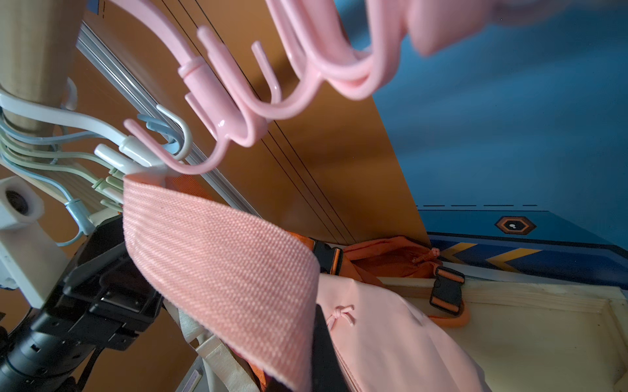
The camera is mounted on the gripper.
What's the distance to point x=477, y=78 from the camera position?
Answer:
Point x=477, y=78 sits 242 mm from the camera.
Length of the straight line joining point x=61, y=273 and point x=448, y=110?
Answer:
In the real scene, point x=61, y=273 and point x=448, y=110 are separated by 424 mm, point to point.
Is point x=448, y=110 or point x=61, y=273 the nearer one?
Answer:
Of point x=448, y=110 and point x=61, y=273, the lower depth value goes to point x=61, y=273.
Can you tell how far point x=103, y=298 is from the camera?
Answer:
The camera depth at point x=103, y=298 is 160 mm.
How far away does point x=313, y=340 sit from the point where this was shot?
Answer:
In this image, the depth of point x=313, y=340 is roughly 71 mm.
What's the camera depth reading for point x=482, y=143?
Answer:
Seen from the camera, point x=482, y=143 lies at a depth of 286 mm.
